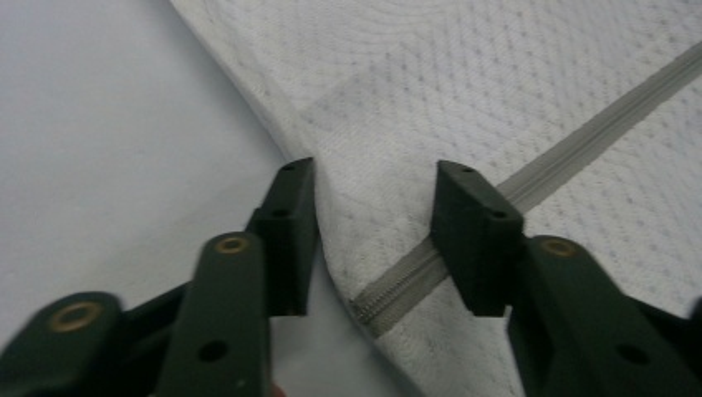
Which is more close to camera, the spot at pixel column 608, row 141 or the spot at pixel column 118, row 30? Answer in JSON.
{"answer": "spot at pixel column 118, row 30"}
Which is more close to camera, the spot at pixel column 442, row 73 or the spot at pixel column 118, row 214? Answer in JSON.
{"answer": "spot at pixel column 118, row 214"}
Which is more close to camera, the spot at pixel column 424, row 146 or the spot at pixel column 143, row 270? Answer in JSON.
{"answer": "spot at pixel column 143, row 270"}
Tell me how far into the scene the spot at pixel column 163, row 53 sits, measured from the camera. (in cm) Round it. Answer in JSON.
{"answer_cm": 13}
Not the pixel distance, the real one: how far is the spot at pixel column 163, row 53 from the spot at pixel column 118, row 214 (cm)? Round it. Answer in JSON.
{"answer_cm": 6}
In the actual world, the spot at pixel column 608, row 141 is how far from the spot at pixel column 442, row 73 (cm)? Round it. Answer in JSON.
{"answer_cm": 8}
